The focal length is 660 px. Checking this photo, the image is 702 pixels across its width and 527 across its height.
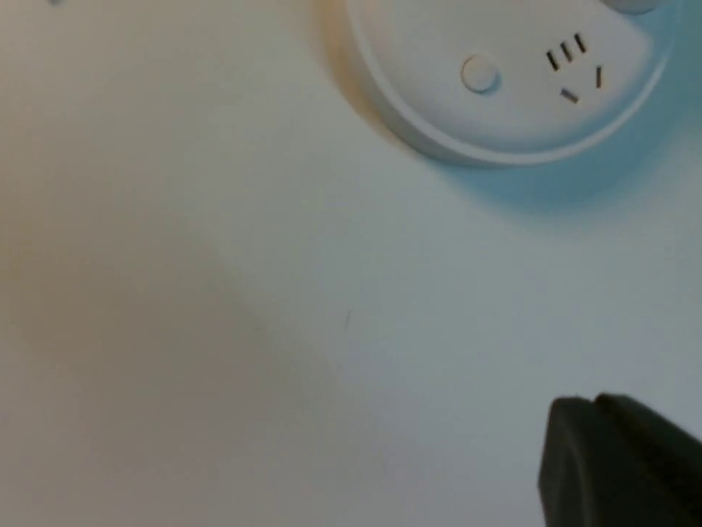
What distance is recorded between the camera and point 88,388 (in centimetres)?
25.6

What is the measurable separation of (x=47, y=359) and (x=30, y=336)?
0.011 meters

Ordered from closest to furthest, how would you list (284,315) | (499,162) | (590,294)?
(499,162) < (284,315) < (590,294)

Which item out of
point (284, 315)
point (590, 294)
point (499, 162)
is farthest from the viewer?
point (590, 294)

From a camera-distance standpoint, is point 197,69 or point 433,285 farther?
point 433,285

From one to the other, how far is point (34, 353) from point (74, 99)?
0.320 feet

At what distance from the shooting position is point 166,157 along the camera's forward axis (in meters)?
0.254

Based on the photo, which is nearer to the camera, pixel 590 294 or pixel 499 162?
pixel 499 162

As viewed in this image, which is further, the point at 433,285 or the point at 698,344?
the point at 698,344

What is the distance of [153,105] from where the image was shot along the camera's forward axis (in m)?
0.252

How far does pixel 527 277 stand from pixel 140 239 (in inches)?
6.31

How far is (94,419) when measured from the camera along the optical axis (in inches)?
10.14

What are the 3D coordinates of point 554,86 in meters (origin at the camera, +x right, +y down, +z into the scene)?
(0.074, -0.065, 0.246)

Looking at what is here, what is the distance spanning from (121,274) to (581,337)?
0.637ft

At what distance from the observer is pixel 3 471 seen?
0.832 feet

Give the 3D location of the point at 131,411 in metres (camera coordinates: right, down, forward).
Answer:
(-0.087, 0.059, 0.260)

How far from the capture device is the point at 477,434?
0.286m

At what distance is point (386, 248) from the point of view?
27.2cm

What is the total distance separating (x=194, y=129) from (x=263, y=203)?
0.038 metres

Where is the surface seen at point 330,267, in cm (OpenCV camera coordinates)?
(-0.8, 0.2, 26.9)

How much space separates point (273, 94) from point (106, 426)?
14.6 cm

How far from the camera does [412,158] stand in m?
0.271

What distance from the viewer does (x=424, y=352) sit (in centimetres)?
27.9
